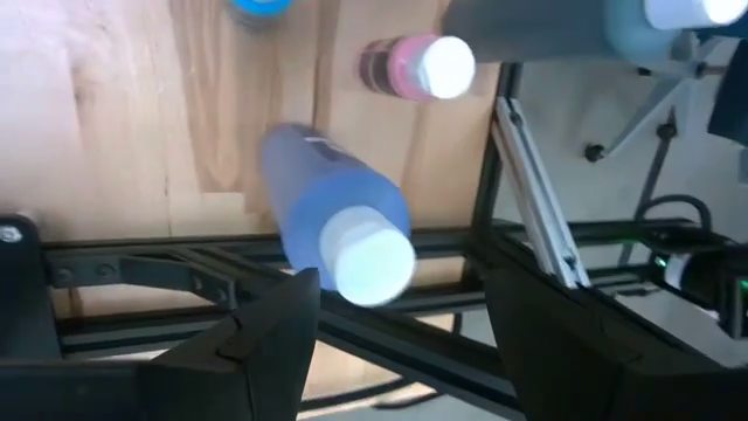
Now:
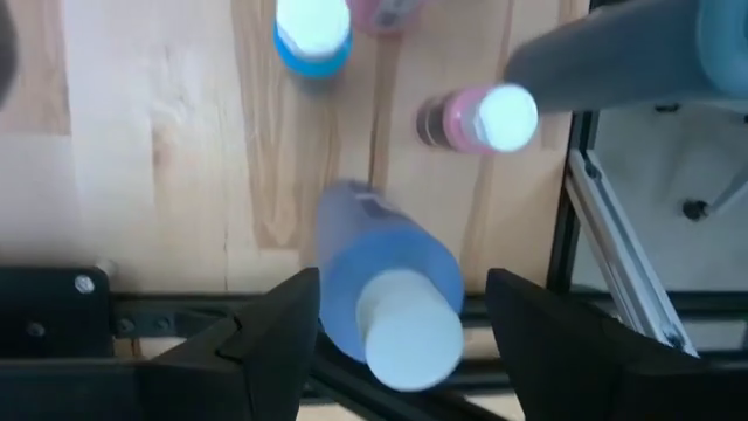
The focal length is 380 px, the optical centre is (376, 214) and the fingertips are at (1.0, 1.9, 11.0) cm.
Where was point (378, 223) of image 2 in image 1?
[331, 166]
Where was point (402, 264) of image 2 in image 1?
[357, 202]
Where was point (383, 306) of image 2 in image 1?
[345, 241]
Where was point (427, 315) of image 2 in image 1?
[383, 245]
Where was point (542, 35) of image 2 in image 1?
out of view
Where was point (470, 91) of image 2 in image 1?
[414, 40]
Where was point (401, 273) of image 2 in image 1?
[357, 209]
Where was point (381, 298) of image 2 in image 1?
[342, 233]
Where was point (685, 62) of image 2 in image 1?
[594, 28]
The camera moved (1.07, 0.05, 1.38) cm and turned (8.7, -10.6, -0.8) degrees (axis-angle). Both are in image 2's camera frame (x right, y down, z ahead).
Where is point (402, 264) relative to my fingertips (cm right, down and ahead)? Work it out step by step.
Match in image 1: (357, 202)
Lens distortion: small
Corrected for the turn = (357, 202) rotated by (-8.7, 10.6, 0.8) degrees = (428, 260)
Disparity in x = 428 - 402 = 26 px
Pixels from centre = 428 - 376 = 52 px
Depth = (focal length × move right - pixels from centre × move ahead) / disparity = (380 × 1.07 - 52 × 1.38) / 26 = (406.6 - 71.76) / 26 = 334.84 / 26 = 12.9 cm
Right of the camera = (x - centre x) × depth / focal length = (402 - 376) × 12.9 / 380 = 0.9 cm
Down from the camera = (y - centre y) × depth / focal length = (264 - 214) × 12.9 / 380 = 1.7 cm
Offset = (right, down, depth) - fingertips = (0.9, 1.7, 12.9) - (1.0, 1.9, 11.0) = (-0.1, -0.2, 1.9) cm
Between the fingers? no
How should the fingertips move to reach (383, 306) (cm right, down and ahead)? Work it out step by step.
Match in image 1: (345, 241)
Lens distortion: small
Corrected for the turn = (345, 241) rotated by (-8.7, 10.6, 0.8) degrees = (415, 300)
Disparity in x = 415 - 383 = 32 px
Pixels from centre = 415 - 376 = 39 px
Depth = (focal length × move right - pixels from centre × move ahead) / disparity = (380 × 1.07 - 39 × 1.38) / 32 = (406.6 - 53.82) / 32 = 352.78 / 32 = 11.0 cm
Right of the camera = (x - centre x) × depth / focal length = (383 - 376) × 11.0 / 380 = 0.2 cm
Down from the camera = (y - centre y) × depth / focal length = (306 - 214) × 11.0 / 380 = 2.7 cm
Offset = (right, down, depth) - fingertips = (0.2, 2.7, 11.0) - (1.0, 1.9, 11.0) = (-0.8, 0.8, 0.0) cm
Between the fingers? yes
